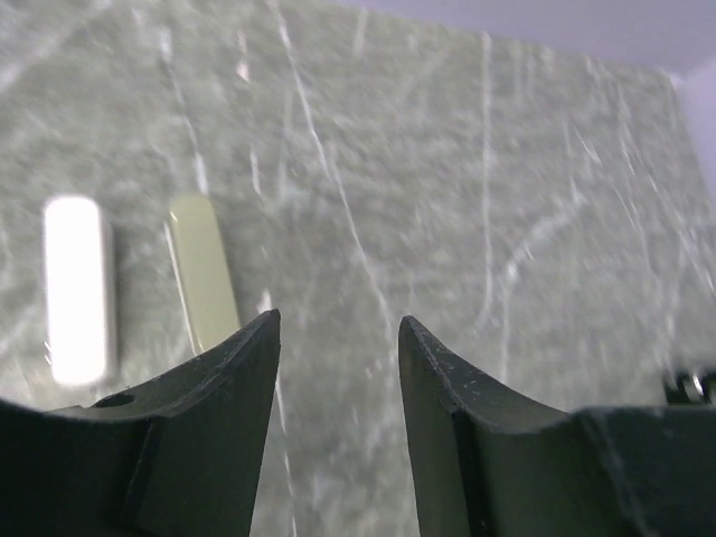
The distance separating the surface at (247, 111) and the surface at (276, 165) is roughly 5cm.
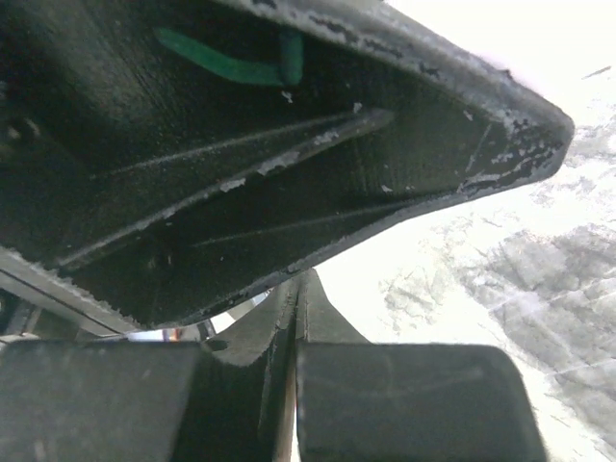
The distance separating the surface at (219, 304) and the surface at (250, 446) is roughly 2cm.
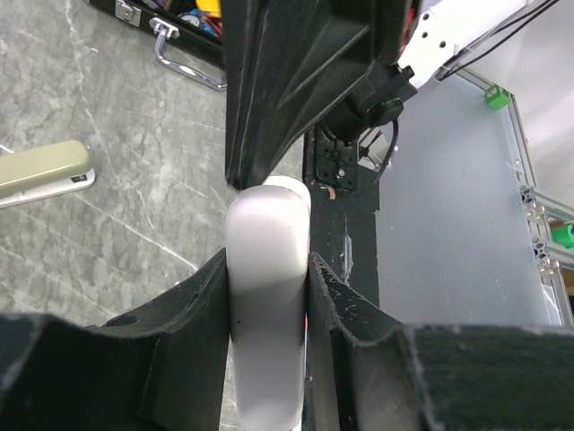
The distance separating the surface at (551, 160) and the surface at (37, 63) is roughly 129cm.
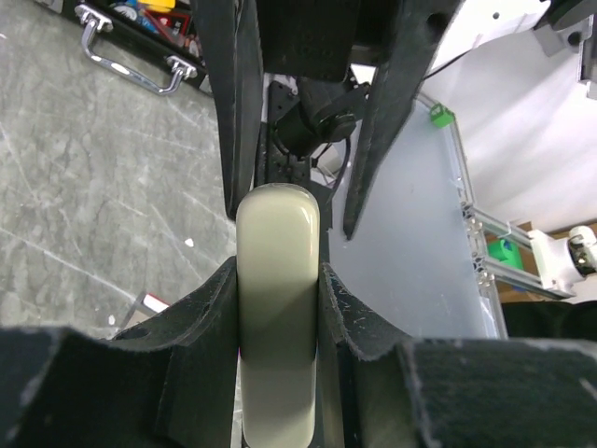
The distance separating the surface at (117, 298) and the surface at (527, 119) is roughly 113cm.
